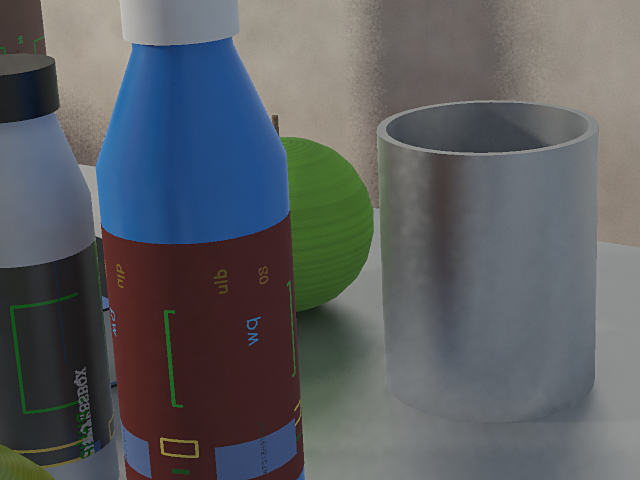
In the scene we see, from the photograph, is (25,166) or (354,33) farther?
(354,33)

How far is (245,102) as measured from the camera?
36.4 centimetres

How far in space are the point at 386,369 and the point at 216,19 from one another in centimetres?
17.2

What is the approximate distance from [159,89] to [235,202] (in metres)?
0.034

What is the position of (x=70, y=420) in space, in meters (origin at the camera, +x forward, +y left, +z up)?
(0.411, 0.072, -0.052)

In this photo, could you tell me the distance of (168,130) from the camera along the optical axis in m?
0.356

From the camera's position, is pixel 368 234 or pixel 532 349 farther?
pixel 368 234

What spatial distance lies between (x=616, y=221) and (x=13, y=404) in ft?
1.481

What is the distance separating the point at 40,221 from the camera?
39.0 centimetres

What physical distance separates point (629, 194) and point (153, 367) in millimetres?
451

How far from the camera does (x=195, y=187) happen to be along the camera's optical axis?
355 mm

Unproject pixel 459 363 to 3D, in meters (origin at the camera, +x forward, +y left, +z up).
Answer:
(0.456, -0.044, -0.039)

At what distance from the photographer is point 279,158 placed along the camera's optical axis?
0.371 m

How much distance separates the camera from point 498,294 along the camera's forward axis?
17.54 inches

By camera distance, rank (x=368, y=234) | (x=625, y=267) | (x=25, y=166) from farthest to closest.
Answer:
(x=625, y=267), (x=368, y=234), (x=25, y=166)

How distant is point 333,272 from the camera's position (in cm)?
53.4

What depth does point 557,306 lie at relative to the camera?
45.2 centimetres
